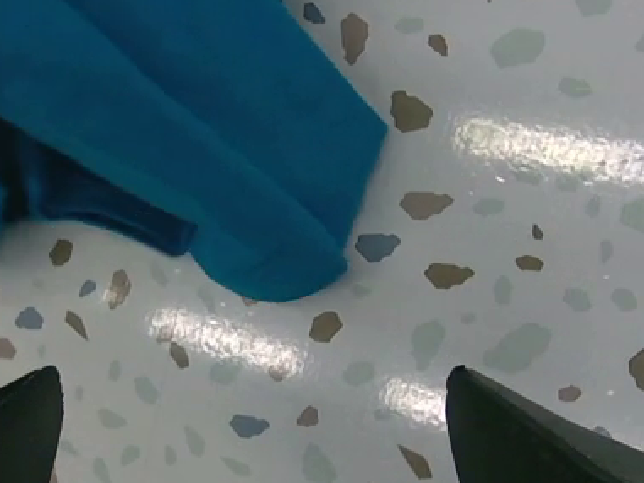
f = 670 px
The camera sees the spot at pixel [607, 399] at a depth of 26 centimeters.
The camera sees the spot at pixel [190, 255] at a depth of 31 centimeters.
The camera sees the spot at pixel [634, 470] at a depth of 9 centimeters.
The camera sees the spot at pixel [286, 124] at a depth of 26 centimeters.
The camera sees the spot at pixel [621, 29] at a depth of 26 centimeters.
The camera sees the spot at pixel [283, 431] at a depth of 30 centimeters.
